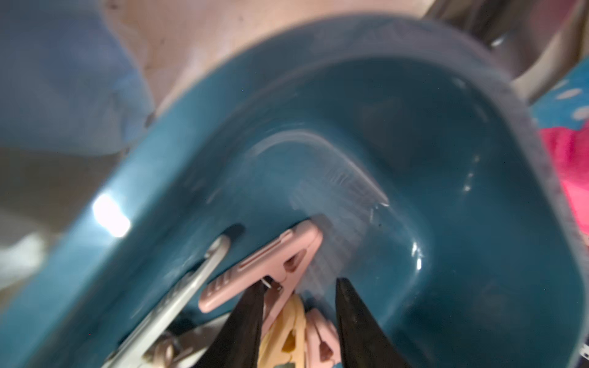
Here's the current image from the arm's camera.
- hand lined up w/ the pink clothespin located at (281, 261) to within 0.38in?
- No.
